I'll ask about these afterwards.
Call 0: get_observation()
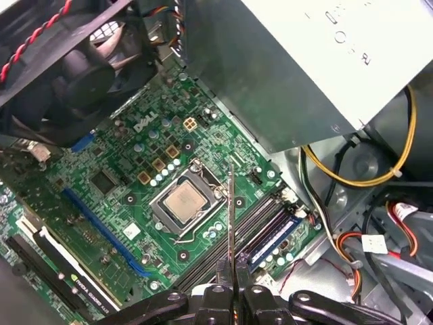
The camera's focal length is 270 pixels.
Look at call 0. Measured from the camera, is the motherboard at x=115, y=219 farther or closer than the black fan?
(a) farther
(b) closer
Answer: (a)
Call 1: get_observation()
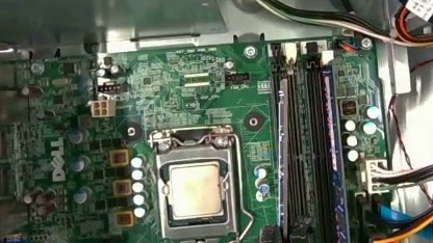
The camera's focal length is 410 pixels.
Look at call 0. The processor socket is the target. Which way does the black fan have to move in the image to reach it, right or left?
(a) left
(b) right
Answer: (b)
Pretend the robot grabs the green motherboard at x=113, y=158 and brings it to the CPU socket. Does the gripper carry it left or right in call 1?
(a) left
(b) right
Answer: (b)
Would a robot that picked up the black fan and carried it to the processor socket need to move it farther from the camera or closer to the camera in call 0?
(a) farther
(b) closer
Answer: (a)
